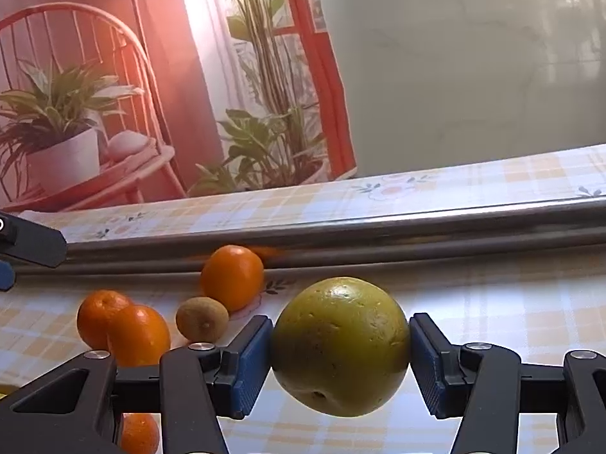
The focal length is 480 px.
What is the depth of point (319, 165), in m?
1.184
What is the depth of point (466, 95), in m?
1.279
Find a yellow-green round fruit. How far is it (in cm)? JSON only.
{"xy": [339, 341], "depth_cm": 11.7}
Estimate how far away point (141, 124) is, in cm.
84.5
